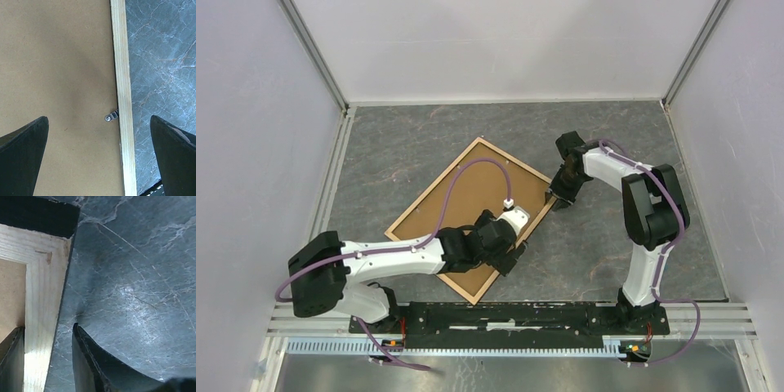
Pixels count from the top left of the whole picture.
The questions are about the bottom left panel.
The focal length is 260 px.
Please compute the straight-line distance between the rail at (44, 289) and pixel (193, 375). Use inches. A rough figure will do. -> 5 in
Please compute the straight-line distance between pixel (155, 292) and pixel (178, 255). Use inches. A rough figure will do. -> 1 in
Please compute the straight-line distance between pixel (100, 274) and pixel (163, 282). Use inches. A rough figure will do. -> 1 in
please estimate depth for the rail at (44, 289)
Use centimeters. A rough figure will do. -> 11 cm
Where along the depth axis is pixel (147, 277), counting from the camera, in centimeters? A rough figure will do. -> 12 cm
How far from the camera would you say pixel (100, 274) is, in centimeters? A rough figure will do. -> 12 cm
